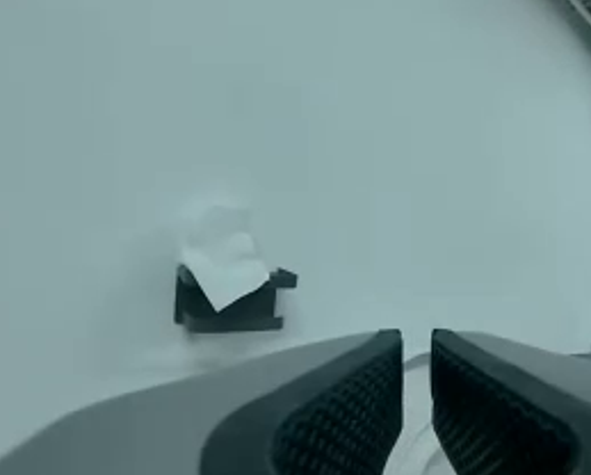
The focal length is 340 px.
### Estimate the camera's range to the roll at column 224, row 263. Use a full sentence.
The estimated depth of the roll at column 224, row 263 from the camera is 55.9 cm.

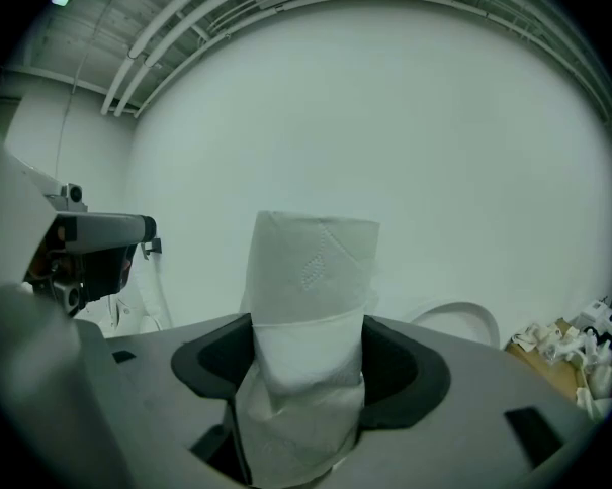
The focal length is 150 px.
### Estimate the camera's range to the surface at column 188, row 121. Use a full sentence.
The estimated depth of the surface at column 188, row 121 from the camera is 62.6 cm.

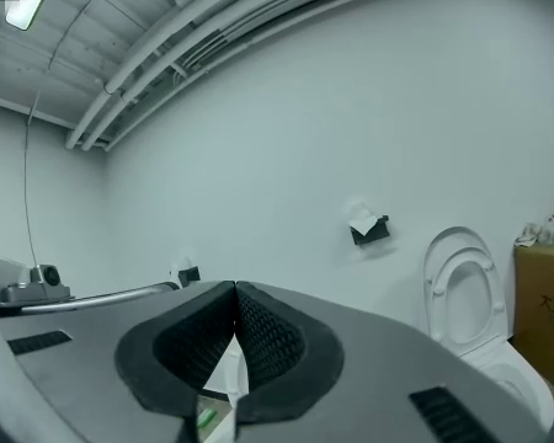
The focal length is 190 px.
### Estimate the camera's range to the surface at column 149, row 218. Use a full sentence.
The estimated depth of the surface at column 149, row 218 from the camera is 136.7 cm.

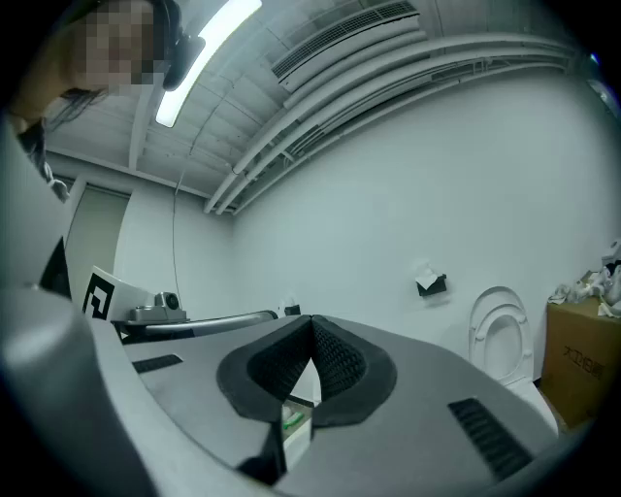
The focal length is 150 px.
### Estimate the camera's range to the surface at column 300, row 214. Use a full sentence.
The estimated depth of the surface at column 300, row 214 from the camera is 147.7 cm.

